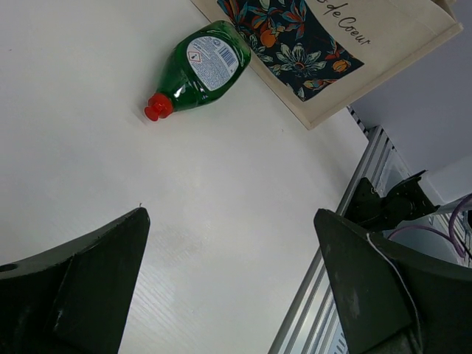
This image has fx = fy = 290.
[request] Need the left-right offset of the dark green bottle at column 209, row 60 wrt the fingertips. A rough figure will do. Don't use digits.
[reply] Four centimetres left.
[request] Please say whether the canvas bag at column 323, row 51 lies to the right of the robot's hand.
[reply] Yes.
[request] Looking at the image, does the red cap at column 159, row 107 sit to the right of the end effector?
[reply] No.
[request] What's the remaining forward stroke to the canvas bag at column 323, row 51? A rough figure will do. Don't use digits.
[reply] Thirty-six centimetres.
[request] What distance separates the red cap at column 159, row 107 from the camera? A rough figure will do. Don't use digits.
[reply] Thirty-five centimetres.
